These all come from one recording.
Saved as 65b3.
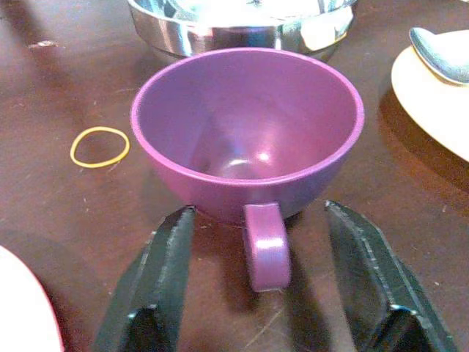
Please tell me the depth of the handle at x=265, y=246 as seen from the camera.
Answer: 9.9 cm
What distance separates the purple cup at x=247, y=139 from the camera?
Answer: 19.5 cm
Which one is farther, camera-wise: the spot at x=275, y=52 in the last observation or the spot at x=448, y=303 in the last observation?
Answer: The spot at x=275, y=52 in the last observation
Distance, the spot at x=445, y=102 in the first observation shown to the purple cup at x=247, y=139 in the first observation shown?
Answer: 15.5 cm
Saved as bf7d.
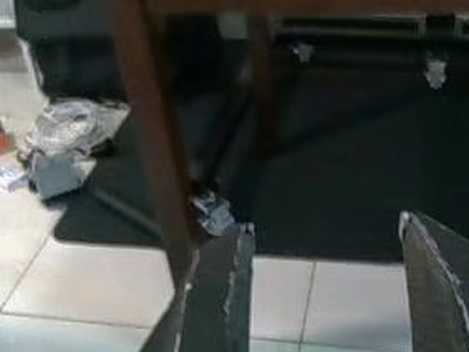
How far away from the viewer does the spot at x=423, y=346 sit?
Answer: 8.7 cm
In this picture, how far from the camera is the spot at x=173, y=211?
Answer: 82.6 cm
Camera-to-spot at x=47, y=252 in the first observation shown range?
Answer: 16.3 cm
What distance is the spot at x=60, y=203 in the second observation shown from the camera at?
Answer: 134.3 cm
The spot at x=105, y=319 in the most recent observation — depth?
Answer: 109.8 cm
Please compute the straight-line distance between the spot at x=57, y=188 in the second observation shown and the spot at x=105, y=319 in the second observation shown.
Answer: 35.9 cm
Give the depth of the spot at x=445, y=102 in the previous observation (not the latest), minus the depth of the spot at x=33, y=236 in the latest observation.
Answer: -105.1 cm
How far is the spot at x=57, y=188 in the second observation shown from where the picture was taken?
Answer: 135.5 cm
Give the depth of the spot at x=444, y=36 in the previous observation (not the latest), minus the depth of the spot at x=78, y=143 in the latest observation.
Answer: -120.1 cm
